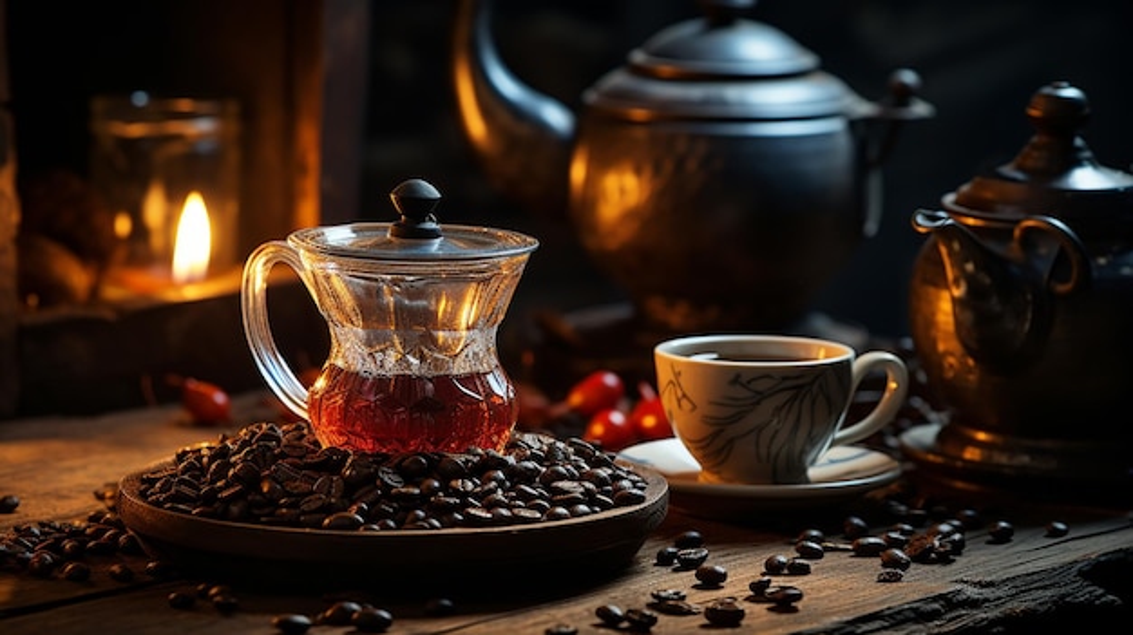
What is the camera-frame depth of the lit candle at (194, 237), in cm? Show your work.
Edge pixels: (198, 192), (188, 282)
Actual size across the line of sight ≈ 4.5 cm
Size in the image = √((198 - 188)² + (282 - 192)²) = 91 px
Focal length ≈ 2720 px
Distance from the camera = focal length × actual size / size in the image = 2720 × 4.5 / 91 = 134.5 cm
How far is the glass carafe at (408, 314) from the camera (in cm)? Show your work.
Edge pixels: (242, 272), (524, 270)
Actual size across the line of sight ≈ 10.7 cm
Size in the image = √((524 - 242)² + (272 - 270)²) = 282 px
Distance from the camera = focal length × actual size / size in the image = 2720 × 10.7 / 282 = 103.2 cm
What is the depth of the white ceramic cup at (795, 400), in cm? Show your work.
Edge pixels: (657, 389), (908, 389)
Actual size across the line of sight ≈ 10.0 cm
Size in the image = 908 - 657 = 251 px
Distance from the camera = focal length × actual size / size in the image = 2720 × 10.0 / 251 = 108.4 cm
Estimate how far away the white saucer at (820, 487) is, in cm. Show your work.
Edge pixels: (618, 455), (902, 470)
Actual size across the line of sight ≈ 11.7 cm
Size in the image = √((902 - 618)² + (470 - 455)²) = 284 px
Distance from the camera = focal length × actual size / size in the image = 2720 × 11.7 / 284 = 112.1 cm
